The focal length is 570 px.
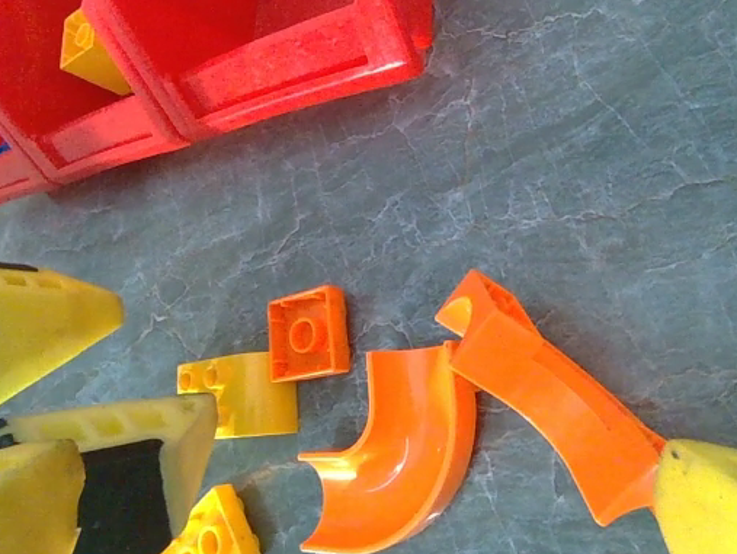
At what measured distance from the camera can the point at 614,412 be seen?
13.4 cm

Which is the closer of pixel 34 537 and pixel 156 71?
pixel 34 537

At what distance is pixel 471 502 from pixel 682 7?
163 mm

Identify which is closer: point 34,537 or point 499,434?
point 34,537

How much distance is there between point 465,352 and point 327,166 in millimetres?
126

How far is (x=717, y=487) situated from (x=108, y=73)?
0.34 metres

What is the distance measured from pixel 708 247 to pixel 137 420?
0.16 meters

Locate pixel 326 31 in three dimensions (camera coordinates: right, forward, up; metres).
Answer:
(-0.014, 0.190, 0.084)

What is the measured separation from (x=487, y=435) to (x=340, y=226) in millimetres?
99

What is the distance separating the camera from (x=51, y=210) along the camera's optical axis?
0.38 m

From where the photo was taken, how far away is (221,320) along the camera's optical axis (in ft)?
0.86

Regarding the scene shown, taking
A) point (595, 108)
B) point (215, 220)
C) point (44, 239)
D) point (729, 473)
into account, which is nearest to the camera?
point (729, 473)

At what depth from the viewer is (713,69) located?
158 millimetres

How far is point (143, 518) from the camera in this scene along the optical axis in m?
0.15

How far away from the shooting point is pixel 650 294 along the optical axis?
159mm

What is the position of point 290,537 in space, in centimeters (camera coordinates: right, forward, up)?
(-3.0, 22.1, -9.9)

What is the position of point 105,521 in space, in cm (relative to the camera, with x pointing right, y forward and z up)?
(-6.7, 14.6, -6.2)

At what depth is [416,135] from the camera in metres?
0.21

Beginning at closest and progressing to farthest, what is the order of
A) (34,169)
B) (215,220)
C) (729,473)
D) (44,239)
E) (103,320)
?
(729,473), (103,320), (215,220), (34,169), (44,239)

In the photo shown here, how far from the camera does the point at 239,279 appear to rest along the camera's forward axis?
10.24 inches

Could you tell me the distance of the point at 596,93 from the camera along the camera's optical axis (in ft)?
0.58

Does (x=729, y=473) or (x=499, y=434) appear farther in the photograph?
(x=499, y=434)

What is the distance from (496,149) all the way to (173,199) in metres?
0.18
